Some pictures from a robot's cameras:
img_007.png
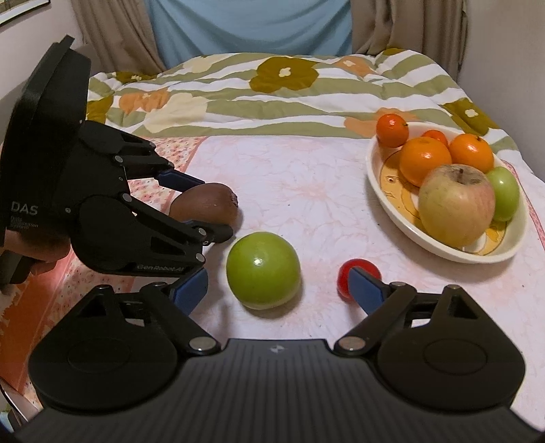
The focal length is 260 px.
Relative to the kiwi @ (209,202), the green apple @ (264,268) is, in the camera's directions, 50mm right, 43mm down and 59mm back.
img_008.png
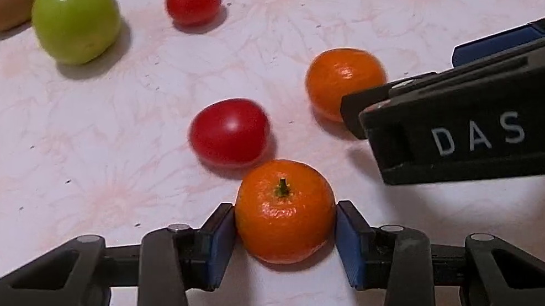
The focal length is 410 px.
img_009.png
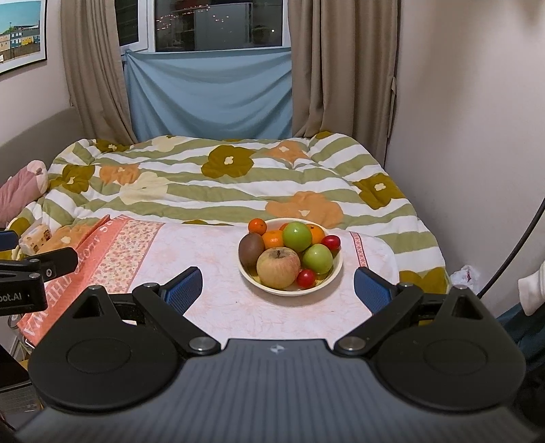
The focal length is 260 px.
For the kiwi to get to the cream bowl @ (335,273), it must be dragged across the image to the right.
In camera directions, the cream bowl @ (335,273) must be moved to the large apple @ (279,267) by 100mm left, 18mm up and 26mm back.
